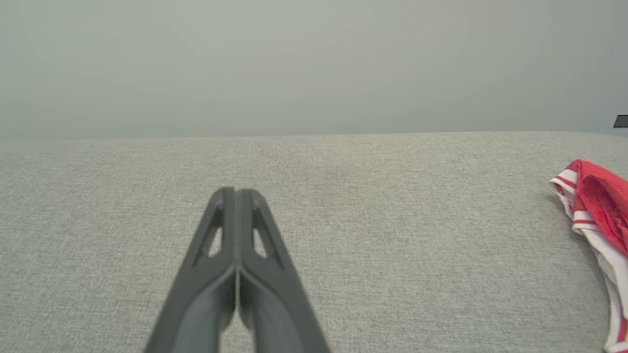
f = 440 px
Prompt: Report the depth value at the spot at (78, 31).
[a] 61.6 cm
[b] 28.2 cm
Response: [a]

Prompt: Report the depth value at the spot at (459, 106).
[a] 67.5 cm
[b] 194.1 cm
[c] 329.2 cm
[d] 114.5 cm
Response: [a]

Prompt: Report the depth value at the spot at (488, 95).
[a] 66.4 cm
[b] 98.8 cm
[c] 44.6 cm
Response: [a]

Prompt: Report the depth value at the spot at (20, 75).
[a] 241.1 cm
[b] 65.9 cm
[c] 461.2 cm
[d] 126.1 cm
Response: [b]

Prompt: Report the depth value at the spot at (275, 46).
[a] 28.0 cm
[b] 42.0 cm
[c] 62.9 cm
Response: [c]

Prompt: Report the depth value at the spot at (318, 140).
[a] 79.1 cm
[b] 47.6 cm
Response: [b]

